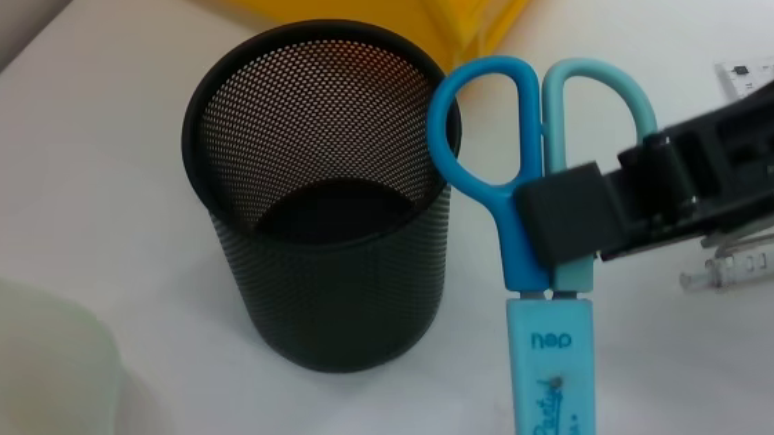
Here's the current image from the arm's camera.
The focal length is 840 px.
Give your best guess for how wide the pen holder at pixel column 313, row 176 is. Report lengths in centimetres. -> 6.8 cm
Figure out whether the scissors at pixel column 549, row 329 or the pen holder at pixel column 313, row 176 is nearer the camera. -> The scissors
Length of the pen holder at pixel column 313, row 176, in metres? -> 0.124 m
